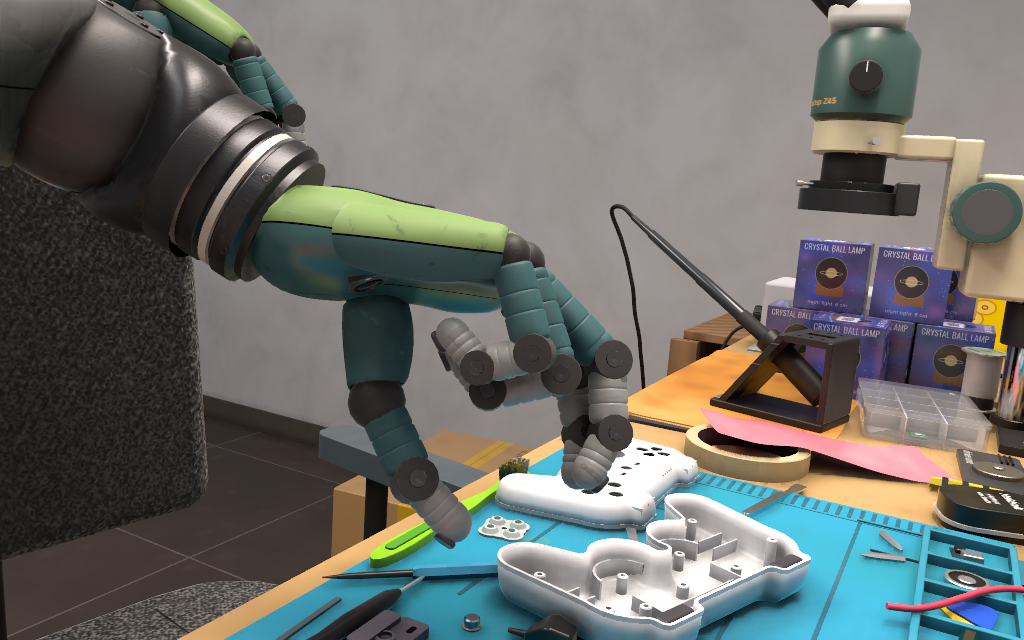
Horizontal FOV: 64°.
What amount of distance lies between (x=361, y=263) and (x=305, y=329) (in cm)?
262.2

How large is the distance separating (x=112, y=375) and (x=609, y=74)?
64.42 inches

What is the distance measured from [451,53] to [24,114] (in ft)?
7.41

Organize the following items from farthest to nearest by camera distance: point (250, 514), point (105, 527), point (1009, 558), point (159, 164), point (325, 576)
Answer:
point (250, 514) → point (105, 527) → point (1009, 558) → point (325, 576) → point (159, 164)

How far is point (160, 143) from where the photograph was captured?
283 mm

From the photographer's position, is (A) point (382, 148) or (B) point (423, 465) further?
(A) point (382, 148)

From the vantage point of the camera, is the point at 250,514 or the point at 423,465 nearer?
the point at 423,465

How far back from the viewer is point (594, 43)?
2198 millimetres

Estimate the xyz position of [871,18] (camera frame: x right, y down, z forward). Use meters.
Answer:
(0.328, -0.275, 0.743)

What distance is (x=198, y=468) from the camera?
98.2cm

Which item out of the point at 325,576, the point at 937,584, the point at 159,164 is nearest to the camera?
the point at 159,164

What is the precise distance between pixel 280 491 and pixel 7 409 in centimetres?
168.4

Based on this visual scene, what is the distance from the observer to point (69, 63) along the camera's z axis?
275 millimetres

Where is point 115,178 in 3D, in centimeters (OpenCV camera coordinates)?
(-14.3, -5.1, 29.3)

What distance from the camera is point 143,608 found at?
34.69 inches

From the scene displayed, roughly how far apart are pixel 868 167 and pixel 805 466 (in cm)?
32.6

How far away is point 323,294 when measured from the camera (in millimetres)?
313

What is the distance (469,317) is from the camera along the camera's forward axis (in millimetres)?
2488

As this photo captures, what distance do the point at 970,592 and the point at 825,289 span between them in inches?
22.61

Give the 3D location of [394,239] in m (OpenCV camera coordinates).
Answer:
(-0.040, -0.028, 0.280)

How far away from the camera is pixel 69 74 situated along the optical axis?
275mm

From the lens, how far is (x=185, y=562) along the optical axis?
6.430ft

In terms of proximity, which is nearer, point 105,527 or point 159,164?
point 159,164
